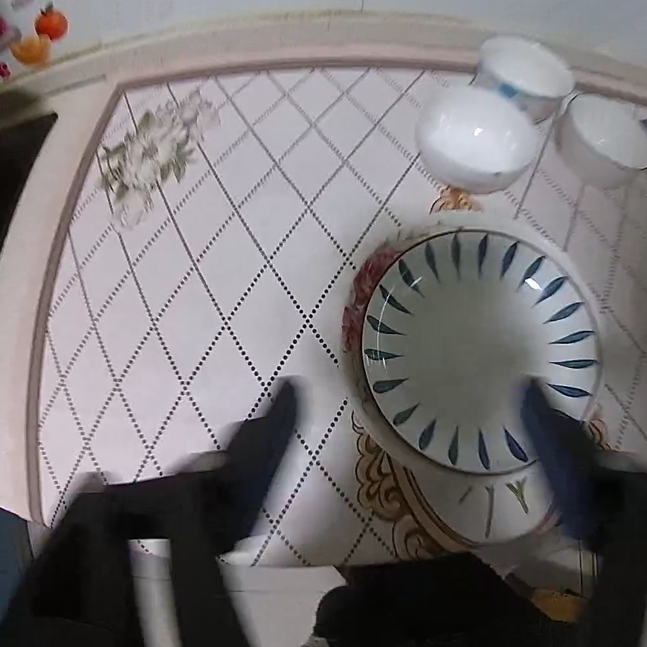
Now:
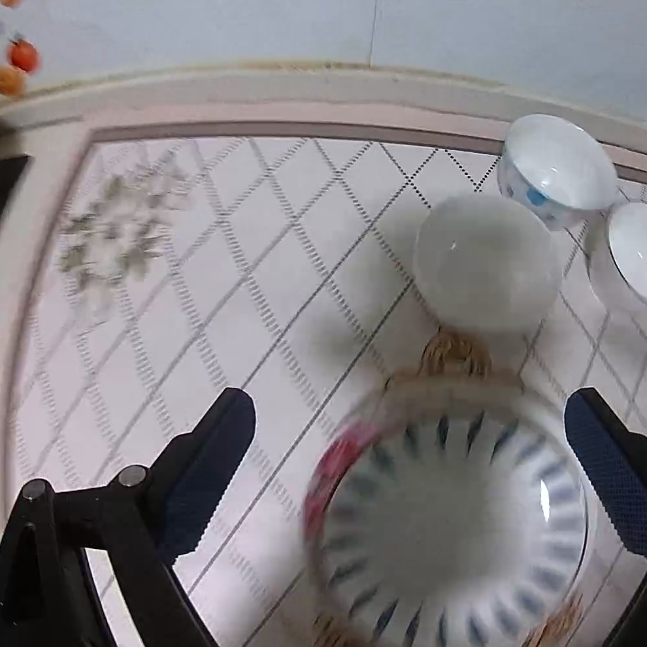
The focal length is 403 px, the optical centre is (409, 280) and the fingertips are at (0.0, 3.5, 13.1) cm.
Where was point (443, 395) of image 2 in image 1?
[452, 226]
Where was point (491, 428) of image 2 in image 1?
[497, 246]
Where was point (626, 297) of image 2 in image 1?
[595, 168]
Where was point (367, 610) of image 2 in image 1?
[409, 422]
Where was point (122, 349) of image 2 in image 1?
[161, 238]
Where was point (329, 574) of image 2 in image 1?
[370, 382]
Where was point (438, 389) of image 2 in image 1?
[447, 223]
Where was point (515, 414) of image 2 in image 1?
[516, 238]
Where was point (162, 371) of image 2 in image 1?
[200, 249]
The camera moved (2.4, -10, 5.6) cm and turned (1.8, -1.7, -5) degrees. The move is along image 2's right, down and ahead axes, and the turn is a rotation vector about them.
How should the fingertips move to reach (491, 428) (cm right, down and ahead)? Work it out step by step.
Match in image 1: (497, 246)
Lens distortion: small
Corrected for the turn = (497, 246) rotated by (-1.8, 1.7, 5) degrees = (512, 267)
Disparity in y = 267 − 428 = -161 px
Pixels from centre = 267 − 280 = -13 px
Depth = (focal length × move down − pixels from centre × move ahead) / disparity = (403 × (-10) − (-13) × 5.6) / (-161) = (-4030 − (-72.8)) / (-161) = -3957.2 / (-161) = 24.6 cm
Right of the camera ≈ 5.3 cm
Down from the camera ≈ 9.7 cm
From the fingertips = (right, down, depth) − fingertips = (5.3, 9.7, 24.6) − (0.0, 3.5, 13.1) = (5.3, 6.2, 11.5) cm
Between the fingers? no
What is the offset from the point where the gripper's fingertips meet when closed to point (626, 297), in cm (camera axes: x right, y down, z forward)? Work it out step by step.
Match in image 1: (595, 168)
Lens distortion: too large to triangulate
Depth by eye ≈ 31.7 cm
Right of the camera ≈ 19.0 cm
Down from the camera ≈ 1.5 cm
From the fingertips = (right, down, depth) − fingertips = (19.0, 1.5, 31.7) − (0.0, 3.5, 13.1) = (19.0, -2.0, 18.6) cm
Between the fingers? no
